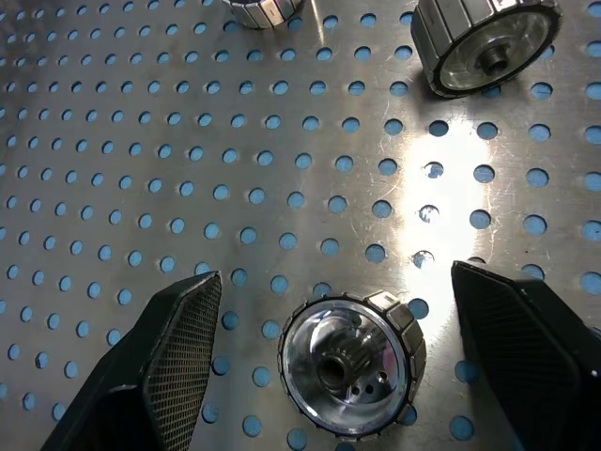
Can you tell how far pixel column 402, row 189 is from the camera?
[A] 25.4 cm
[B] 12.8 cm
B

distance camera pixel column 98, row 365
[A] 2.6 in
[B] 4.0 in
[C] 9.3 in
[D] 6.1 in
A

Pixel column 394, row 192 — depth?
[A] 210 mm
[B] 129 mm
B

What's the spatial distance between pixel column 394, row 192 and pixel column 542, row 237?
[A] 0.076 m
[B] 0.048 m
B

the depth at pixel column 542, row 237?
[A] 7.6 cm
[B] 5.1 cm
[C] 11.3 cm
C

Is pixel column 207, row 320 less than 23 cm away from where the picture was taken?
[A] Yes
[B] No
A

